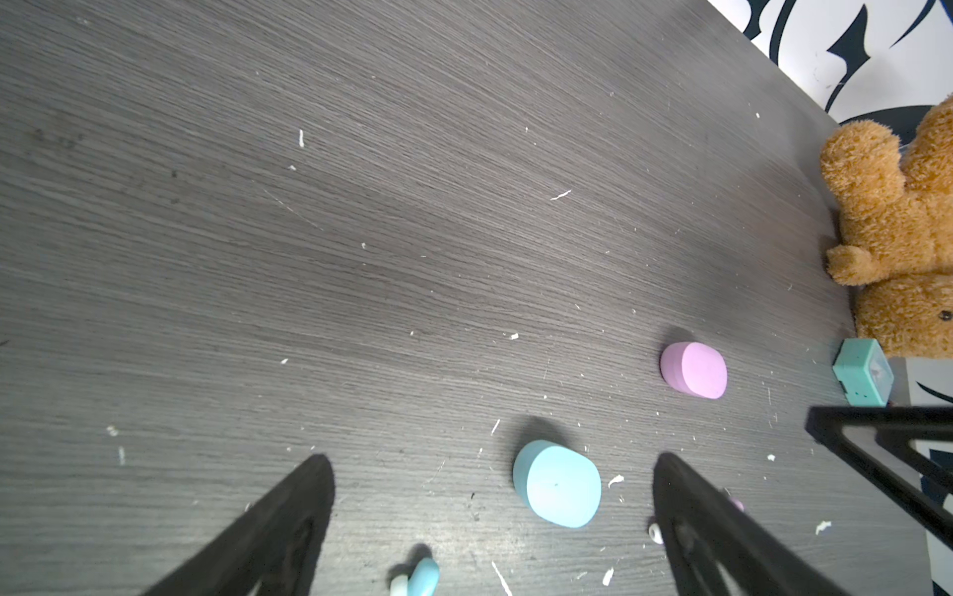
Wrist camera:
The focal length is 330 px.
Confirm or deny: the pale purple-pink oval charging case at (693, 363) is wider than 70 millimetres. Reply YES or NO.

NO

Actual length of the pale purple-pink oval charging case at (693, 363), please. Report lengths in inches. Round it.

2 inches

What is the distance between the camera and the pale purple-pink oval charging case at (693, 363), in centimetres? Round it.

27 centimetres

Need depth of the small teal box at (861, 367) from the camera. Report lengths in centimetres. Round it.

40 centimetres

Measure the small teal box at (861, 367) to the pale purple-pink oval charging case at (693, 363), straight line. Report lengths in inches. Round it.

12 inches

